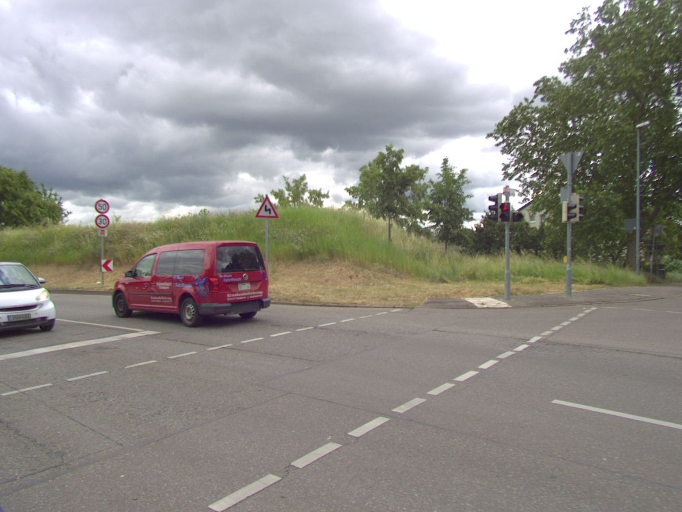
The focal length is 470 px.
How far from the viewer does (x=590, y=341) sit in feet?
24.5

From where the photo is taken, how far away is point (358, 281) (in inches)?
678

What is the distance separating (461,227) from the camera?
2491 centimetres

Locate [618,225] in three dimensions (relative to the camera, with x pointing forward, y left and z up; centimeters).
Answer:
(2600, -1546, 165)

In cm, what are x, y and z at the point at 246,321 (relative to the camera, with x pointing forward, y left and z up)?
(1062, 212, -143)

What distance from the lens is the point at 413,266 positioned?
19033mm

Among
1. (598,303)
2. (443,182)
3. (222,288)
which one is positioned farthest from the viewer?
(443,182)

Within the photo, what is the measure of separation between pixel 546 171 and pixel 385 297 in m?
23.7

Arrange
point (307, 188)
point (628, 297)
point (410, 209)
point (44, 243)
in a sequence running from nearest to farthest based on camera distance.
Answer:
point (628, 297) < point (410, 209) < point (44, 243) < point (307, 188)

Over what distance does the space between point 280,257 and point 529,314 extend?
5862 mm

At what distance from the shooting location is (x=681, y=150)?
25.5 metres

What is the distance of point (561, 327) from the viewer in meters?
8.99

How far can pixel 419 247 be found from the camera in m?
23.0

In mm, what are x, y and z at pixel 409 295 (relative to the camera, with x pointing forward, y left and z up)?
(14167, -2088, -1158)

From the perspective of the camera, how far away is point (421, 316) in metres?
11.0

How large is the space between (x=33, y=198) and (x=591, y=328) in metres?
44.2

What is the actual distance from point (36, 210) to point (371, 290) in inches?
1461

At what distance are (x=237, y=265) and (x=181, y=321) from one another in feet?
8.56

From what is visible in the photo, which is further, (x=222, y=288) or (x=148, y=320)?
(x=148, y=320)

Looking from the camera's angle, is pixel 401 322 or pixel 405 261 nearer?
pixel 401 322

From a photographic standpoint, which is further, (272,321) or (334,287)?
(334,287)

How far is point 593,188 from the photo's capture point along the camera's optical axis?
1134 inches

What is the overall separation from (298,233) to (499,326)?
12.7 metres
